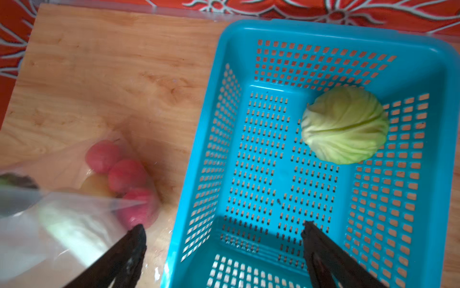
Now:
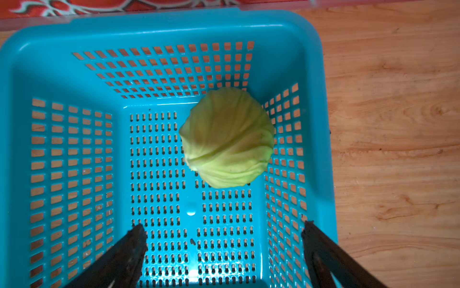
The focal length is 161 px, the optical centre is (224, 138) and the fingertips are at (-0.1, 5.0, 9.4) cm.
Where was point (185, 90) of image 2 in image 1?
[299, 82]
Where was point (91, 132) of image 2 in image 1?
[231, 98]
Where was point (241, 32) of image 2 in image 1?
[394, 48]
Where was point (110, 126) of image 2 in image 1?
[239, 96]
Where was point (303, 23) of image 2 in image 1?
[450, 51]
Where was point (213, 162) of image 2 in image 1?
[341, 135]
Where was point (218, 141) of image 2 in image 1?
[349, 121]
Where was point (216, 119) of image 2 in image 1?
[351, 105]
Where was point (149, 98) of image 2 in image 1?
[268, 82]
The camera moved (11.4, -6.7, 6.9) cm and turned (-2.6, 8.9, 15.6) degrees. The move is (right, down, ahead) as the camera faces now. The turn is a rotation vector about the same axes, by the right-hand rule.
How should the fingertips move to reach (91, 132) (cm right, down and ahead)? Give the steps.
Match in image 1: (231, 98)
Lens distortion: small
With the camera's turn undone = (231, 98) rotated by (2.6, -8.9, -15.6) degrees = (194, 93)
Parallax in x = 194 - 91 = 103 px
Pixels from centre = 194 - 224 = -30 px
Depth = (focal length * move right - pixels from centre * move ahead) / parallax = (161 * 11.4 - (-30) * 6.9) / 103 = (1835.4 - (-207)) / 103 = 2042.4 / 103 = 19.8 cm
Right of the camera = (x - centre x) * depth / focal length = (91 - 224) * 19.8 / 161 = -16.4 cm
Down from the camera = (y - centre y) * depth / focal length = (132 - 138) * 19.8 / 161 = -0.7 cm
Offset = (right, down, depth) - fingertips = (-16.4, -0.7, 19.8) - (-0.1, 5.0, 9.4) = (-16.3, -5.7, 10.4) cm
Would closing now pinch that exact spot? no
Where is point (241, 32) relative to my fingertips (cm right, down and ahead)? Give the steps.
Match in image 1: (394, 48)
Lens distortion: small
With the camera's turn undone = (394, 48) rotated by (2.6, -8.9, -15.6) degrees = (326, 14)
Parallax in x = 326 - 241 = 85 px
Pixels from centre = 326 - 224 = 102 px
Depth = (focal length * move right - pixels from centre * move ahead) / parallax = (161 * 11.4 - 102 * 6.9) / 85 = (1835.4 - 703.8) / 85 = 1131.6 / 85 = 13.3 cm
Right of the camera: about 1.4 cm
Down from the camera: about -8.2 cm
Offset = (right, down, depth) - fingertips = (1.4, -8.2, 13.3) - (-0.1, 5.0, 9.4) = (1.5, -13.2, 3.9) cm
Would closing now pinch that exact spot? no
